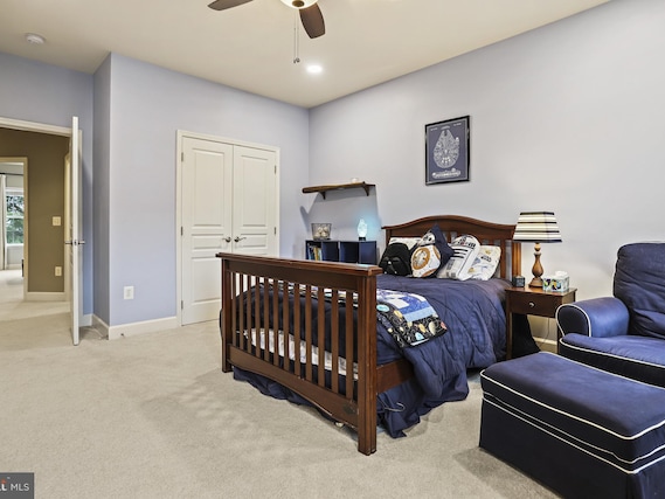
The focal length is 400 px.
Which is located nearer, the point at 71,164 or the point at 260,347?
the point at 260,347

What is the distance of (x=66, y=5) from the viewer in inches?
114

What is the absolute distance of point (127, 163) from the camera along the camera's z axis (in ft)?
12.5

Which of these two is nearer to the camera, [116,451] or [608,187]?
[116,451]

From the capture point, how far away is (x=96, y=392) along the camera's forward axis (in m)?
2.50

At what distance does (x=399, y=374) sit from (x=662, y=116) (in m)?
2.44

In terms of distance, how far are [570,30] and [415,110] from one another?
1440 millimetres

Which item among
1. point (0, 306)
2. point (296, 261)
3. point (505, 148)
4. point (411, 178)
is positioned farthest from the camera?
point (0, 306)

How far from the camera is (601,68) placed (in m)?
2.91

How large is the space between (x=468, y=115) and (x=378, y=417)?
9.35 feet

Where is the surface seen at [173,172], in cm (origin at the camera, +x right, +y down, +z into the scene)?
(-164, -80, 411)

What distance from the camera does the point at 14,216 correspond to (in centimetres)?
997

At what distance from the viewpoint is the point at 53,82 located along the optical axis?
13.1 feet

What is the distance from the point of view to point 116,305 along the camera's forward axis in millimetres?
3752

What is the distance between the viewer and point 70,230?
12.8 feet

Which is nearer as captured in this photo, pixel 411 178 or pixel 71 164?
pixel 71 164

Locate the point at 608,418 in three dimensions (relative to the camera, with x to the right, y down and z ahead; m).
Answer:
(0.94, 0.58, 1.38)

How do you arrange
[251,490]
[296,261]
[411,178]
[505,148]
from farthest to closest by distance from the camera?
[411,178] > [505,148] > [296,261] > [251,490]

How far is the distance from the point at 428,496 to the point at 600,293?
2204mm

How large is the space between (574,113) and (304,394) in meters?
2.81

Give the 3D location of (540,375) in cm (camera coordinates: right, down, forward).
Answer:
(87, 53, 170)

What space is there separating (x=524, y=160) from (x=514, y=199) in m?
0.32

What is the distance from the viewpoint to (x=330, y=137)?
5.06 m
